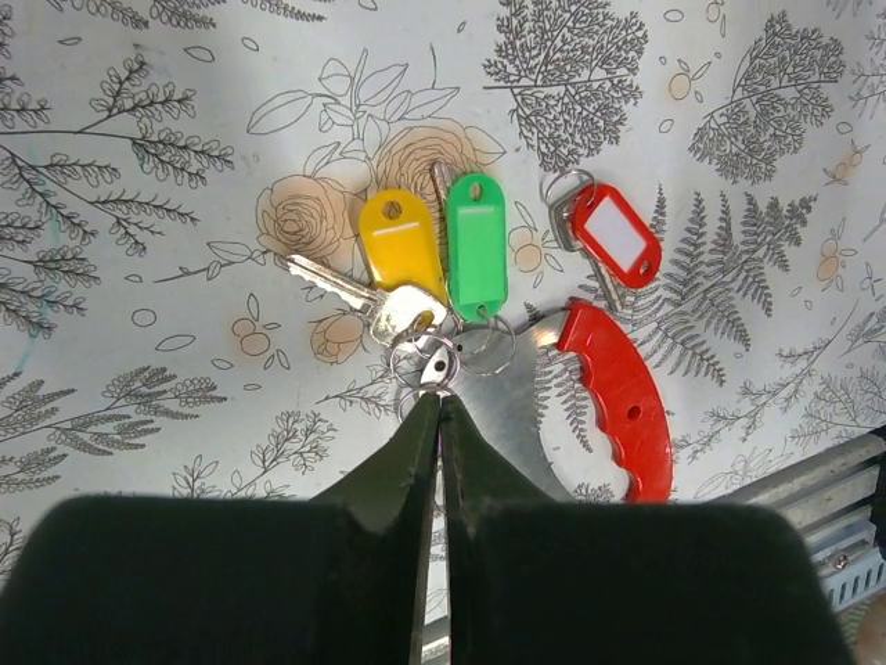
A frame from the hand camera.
Best lateral move for the gripper to line up with the green tag seen at 475,207: right.
For the yellow-tagged key to get to the red tag seen at 607,225, it must be dragged across the image to the right.
